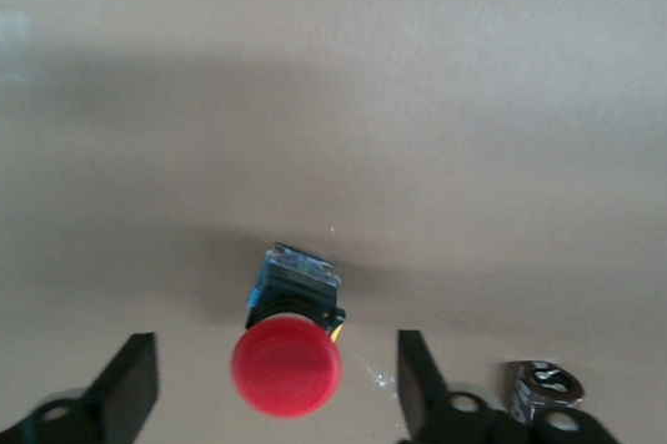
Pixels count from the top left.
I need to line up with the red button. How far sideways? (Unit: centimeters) Looks like 0.3 centimetres to the right.
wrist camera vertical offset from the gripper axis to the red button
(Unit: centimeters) 0.5 centimetres down in the tool frame.
